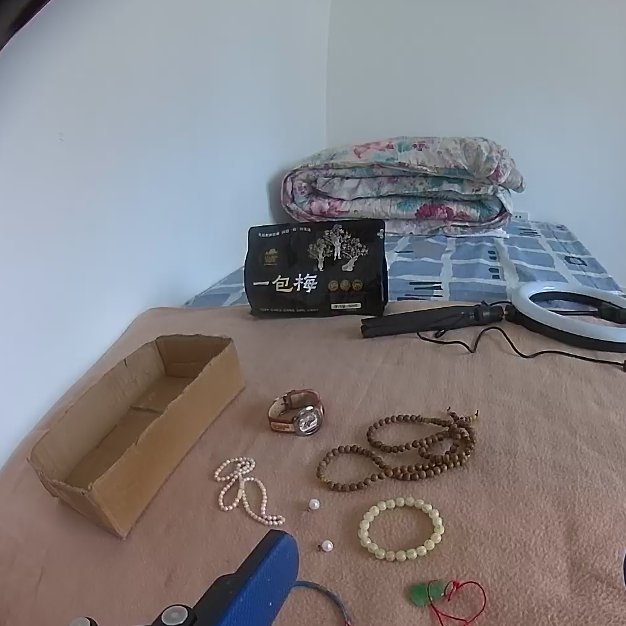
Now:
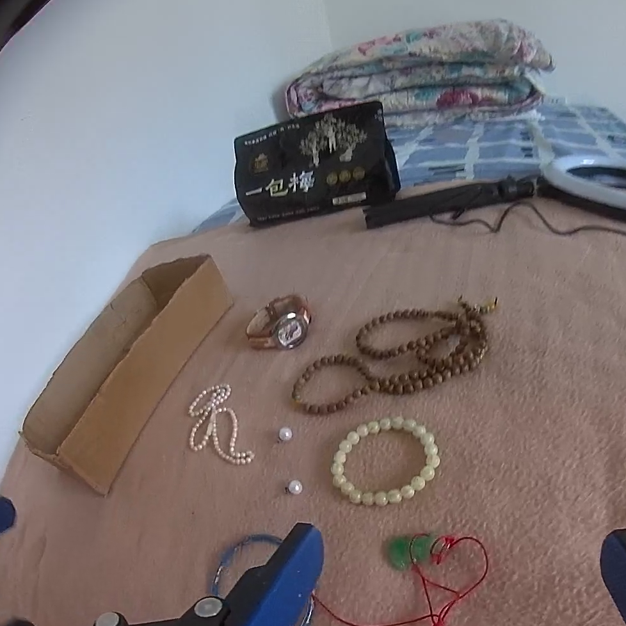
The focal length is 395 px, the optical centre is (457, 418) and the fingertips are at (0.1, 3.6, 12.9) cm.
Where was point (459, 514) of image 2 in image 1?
[461, 567]
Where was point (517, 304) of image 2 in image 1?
[493, 417]
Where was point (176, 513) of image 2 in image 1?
[209, 560]
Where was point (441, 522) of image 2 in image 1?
[448, 573]
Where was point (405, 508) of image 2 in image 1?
[420, 563]
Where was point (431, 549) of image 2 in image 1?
[443, 591]
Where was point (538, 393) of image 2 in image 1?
[512, 484]
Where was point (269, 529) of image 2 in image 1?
[306, 577]
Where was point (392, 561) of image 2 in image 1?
[413, 600]
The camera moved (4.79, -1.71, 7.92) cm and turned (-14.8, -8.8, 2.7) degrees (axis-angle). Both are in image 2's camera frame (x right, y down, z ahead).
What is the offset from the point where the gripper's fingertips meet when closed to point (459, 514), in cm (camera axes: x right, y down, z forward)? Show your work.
In image 1: (461, 567)
Lens distortion: small
Corrected for the turn = (461, 567) rotated by (14.8, 8.8, -2.7) degrees = (525, 458)
Parallax in x = 525 - 459 = 66 px
Pixels from centre = 525 - 457 = 68 px
Depth = (focal length · move right - pixels from centre · move ahead) / parallax = (395 · 4.79 - 68 · 7.92) / 66 = (1892.05 - 538.56) / 66 = 1353.49 / 66 = 20.5 cm
Right of the camera = (x - centre x) · depth / focal length = (459 - 457) · 20.5 / 395 = 0.1 cm
Down from the camera = (y - centre y) · depth / focal length = (514 - 418) · 20.5 / 395 = 5.0 cm
From the fingertips = (right, down, depth) - fingertips = (0.1, 5.0, 20.5) - (0.1, 3.6, 12.9) = (0.0, 1.4, 7.6) cm
Is that point where the fingertips would close? no
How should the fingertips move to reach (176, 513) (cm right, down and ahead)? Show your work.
In image 1: (209, 560)
Lens distortion: too large to triangulate
Depth by eye ≈ 21.9 cm
Right of the camera ≈ -19.7 cm
Down from the camera ≈ 6.6 cm
From the fingertips = (right, down, depth) - fingertips = (-19.7, 6.6, 21.9) - (0.1, 3.6, 12.9) = (-19.8, 3.0, 9.0) cm
Is that point where the fingertips would close? no
